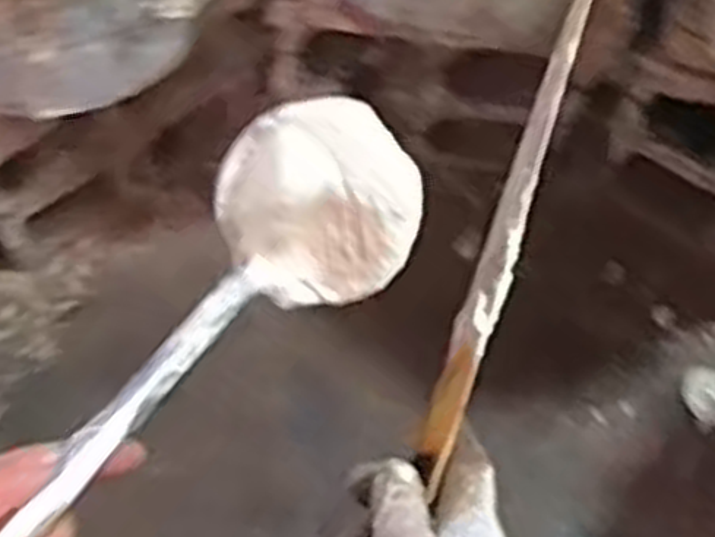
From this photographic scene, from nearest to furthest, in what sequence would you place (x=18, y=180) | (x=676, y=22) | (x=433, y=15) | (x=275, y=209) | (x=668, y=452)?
(x=275, y=209), (x=433, y=15), (x=676, y=22), (x=18, y=180), (x=668, y=452)

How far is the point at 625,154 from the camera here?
5.417 ft

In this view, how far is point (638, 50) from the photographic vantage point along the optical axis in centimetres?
136.9

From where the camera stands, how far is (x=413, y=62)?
1548mm

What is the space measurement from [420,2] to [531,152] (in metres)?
0.55

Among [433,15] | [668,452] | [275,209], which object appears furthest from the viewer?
[668,452]

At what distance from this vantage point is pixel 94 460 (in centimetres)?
51.9

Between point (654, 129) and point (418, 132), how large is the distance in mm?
319

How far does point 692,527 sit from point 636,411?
0.18 metres

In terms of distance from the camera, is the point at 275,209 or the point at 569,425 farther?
the point at 569,425

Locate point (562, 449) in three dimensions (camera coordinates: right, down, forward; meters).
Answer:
(0.303, 0.268, 1.736)

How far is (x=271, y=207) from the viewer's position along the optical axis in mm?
590

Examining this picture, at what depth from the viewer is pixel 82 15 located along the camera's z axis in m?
1.07

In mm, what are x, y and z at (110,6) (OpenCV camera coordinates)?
(-228, -241, 1075)

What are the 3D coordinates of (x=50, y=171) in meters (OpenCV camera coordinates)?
(-0.405, -0.128, 1.540)

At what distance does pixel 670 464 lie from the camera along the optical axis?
1.70 m

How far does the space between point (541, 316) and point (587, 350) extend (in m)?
0.09

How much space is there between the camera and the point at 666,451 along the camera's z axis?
170.5cm

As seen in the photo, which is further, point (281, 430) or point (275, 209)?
point (281, 430)

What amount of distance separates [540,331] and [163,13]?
89.5cm

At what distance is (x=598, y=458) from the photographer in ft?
5.61

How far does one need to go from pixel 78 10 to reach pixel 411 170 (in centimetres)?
57.3
